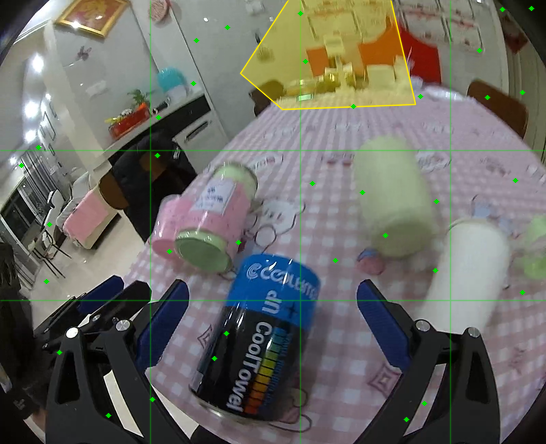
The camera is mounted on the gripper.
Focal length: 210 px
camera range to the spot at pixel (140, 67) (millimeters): 1006
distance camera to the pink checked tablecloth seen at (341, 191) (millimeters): 264
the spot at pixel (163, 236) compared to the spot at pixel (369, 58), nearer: spot at pixel (163, 236)
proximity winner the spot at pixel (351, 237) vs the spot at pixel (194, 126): spot at pixel (351, 237)
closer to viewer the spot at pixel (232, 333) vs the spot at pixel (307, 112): spot at pixel (232, 333)
